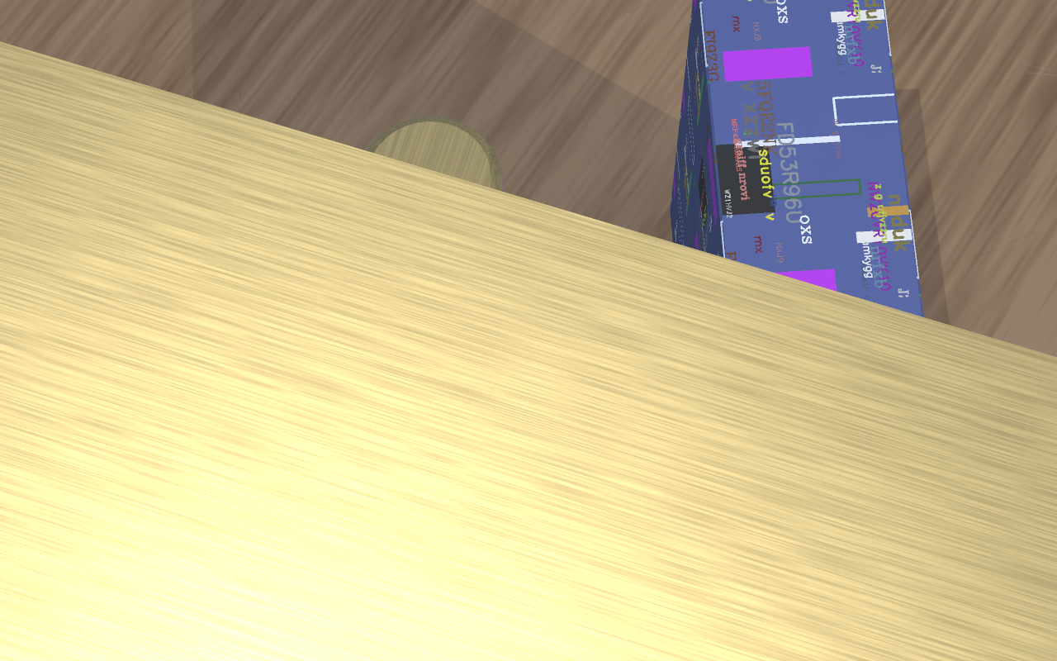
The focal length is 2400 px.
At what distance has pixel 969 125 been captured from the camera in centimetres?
102.1

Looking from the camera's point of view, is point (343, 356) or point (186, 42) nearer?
point (343, 356)

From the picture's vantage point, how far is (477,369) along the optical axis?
397 mm

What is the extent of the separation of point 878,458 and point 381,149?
19.78 inches

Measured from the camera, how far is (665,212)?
39.71 inches

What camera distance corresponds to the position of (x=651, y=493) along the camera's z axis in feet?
1.276

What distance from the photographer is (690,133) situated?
2.878ft

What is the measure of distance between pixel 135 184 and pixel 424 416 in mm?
65

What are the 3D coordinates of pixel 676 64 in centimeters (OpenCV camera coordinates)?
(6.4, -11.5, 103.3)

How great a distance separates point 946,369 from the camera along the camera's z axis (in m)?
0.396

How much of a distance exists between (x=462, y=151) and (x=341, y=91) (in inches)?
6.76

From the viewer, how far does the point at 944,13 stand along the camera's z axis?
1039 millimetres

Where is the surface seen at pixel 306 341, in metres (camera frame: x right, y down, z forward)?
(-0.037, 0.002, 0.399)

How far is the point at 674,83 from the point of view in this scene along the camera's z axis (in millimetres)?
1029

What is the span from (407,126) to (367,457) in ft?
1.620

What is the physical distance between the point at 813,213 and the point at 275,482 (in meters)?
0.417

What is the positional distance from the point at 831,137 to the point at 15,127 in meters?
0.422

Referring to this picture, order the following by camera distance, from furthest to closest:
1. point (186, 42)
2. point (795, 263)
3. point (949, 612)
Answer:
1. point (186, 42)
2. point (795, 263)
3. point (949, 612)

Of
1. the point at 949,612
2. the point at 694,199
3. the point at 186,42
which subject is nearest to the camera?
the point at 949,612

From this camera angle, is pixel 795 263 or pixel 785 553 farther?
pixel 795 263

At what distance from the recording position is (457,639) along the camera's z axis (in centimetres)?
38.1

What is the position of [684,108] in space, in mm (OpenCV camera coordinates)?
(58, -83, 897)
